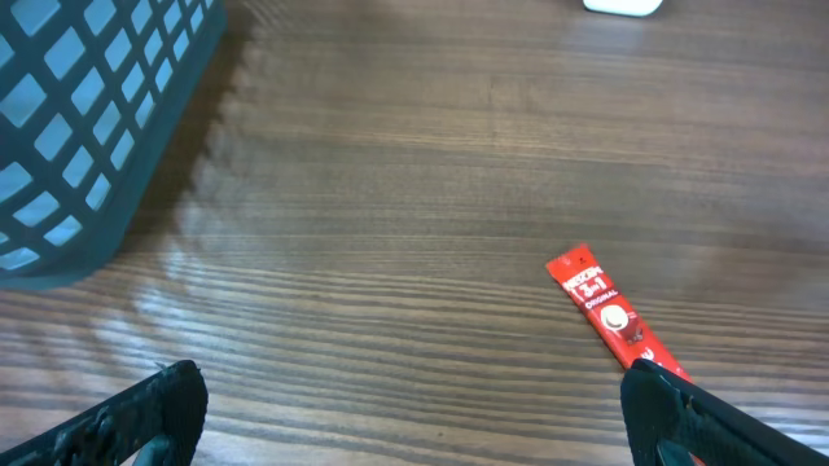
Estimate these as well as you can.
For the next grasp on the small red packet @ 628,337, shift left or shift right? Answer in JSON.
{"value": "right"}

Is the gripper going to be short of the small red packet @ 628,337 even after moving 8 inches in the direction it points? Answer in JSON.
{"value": false}

